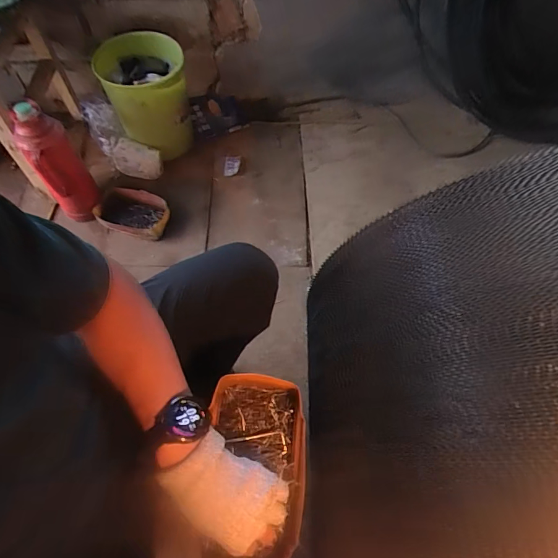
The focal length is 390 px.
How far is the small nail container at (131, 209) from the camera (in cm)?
108.6
